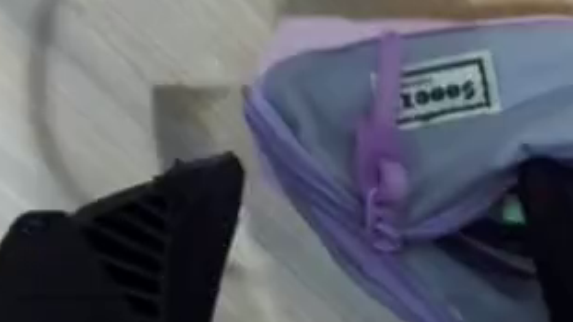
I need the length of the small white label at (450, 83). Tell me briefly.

30 mm.

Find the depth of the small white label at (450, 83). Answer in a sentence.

The small white label at (450, 83) sits about 208 mm away.

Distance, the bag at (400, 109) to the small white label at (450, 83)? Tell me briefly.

17 mm or so.

